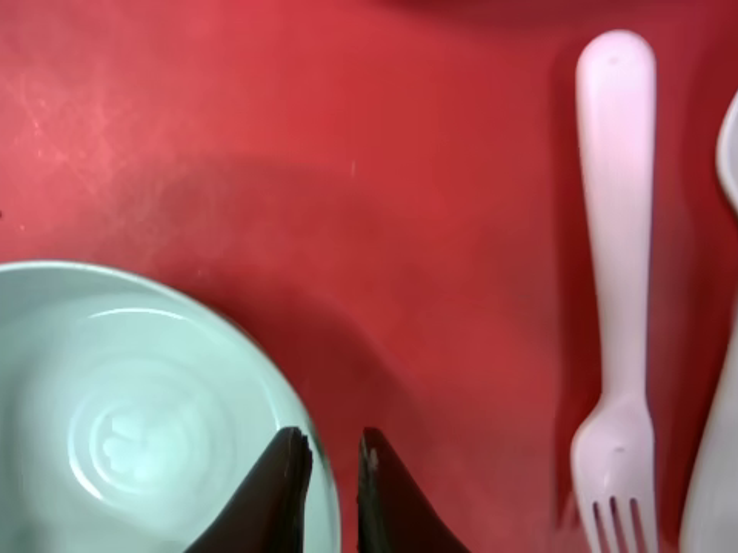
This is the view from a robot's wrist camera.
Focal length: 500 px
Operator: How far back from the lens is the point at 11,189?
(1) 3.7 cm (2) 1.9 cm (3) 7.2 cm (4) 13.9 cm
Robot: (4)
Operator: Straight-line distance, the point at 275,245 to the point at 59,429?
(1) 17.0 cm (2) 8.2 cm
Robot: (2)
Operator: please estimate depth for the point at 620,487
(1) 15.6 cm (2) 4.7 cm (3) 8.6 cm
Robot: (1)
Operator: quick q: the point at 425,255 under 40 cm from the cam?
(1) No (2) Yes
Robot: (2)
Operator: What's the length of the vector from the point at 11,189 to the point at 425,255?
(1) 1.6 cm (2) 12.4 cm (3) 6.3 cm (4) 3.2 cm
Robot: (2)
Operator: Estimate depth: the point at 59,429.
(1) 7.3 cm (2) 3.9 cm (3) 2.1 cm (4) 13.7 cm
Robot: (4)
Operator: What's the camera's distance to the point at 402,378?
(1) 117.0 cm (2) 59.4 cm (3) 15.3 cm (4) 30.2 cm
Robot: (3)
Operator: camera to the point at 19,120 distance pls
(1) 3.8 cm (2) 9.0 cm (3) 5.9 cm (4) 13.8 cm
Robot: (4)
